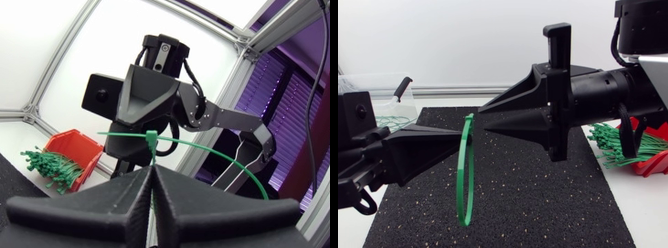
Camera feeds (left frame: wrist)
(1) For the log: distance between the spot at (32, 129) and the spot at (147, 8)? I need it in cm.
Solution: about 73.4 centimetres
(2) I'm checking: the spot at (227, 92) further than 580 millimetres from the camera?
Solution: yes
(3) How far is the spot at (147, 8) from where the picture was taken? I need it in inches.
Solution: about 32.0 inches
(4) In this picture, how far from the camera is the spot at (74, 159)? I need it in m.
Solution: about 0.694 metres
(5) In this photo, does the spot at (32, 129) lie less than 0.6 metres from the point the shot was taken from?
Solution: no
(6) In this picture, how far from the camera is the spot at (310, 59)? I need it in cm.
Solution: about 216.6 centimetres
